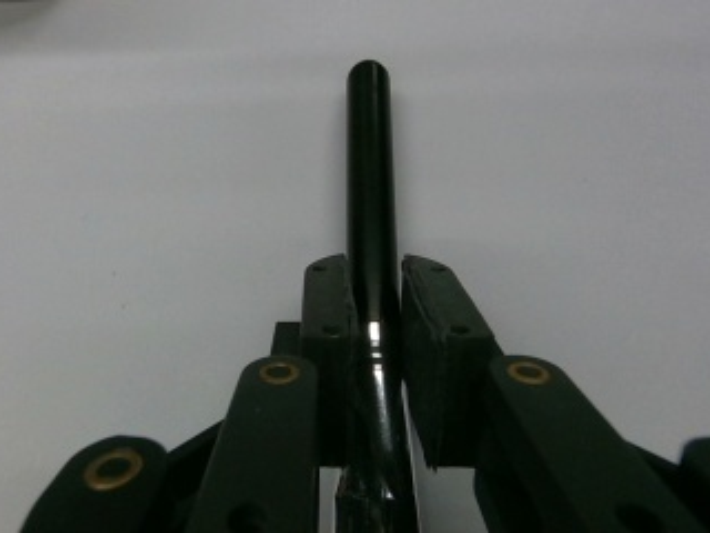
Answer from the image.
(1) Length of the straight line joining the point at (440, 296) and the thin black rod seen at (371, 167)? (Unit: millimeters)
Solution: 34
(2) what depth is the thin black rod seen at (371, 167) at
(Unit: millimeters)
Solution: 101
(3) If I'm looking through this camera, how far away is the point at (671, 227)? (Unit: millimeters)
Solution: 124
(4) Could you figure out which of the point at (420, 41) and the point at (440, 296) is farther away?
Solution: point at (420, 41)
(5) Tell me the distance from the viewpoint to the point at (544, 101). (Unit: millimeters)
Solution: 138
